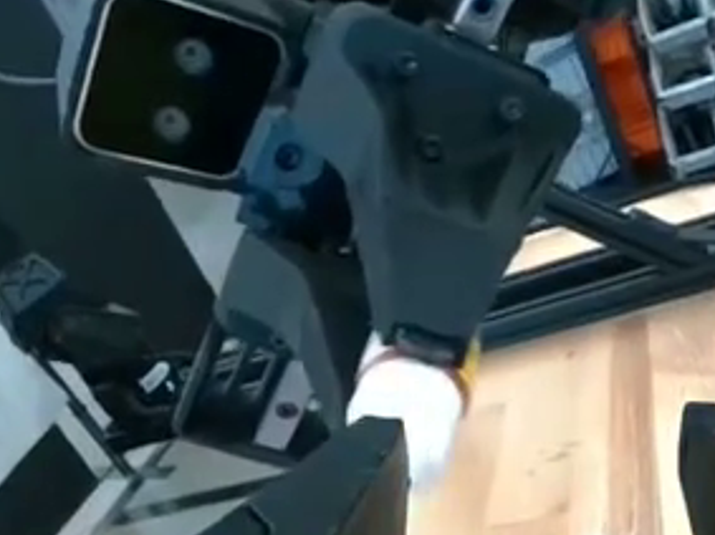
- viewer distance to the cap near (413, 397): 5.0in.
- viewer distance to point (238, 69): 8.0in.
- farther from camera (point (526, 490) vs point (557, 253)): Point (557, 253).
